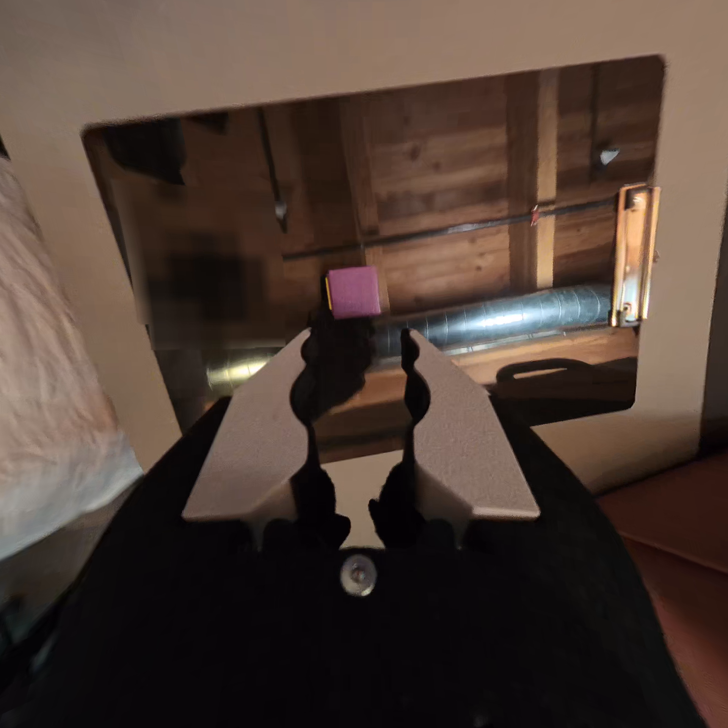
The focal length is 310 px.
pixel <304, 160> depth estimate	23 centimeters
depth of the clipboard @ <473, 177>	24 centimeters
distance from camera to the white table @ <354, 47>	22 centimeters
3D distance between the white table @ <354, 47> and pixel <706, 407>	46 centimeters
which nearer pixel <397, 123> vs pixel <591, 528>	Pixel <591, 528>
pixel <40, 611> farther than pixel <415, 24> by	130 centimeters
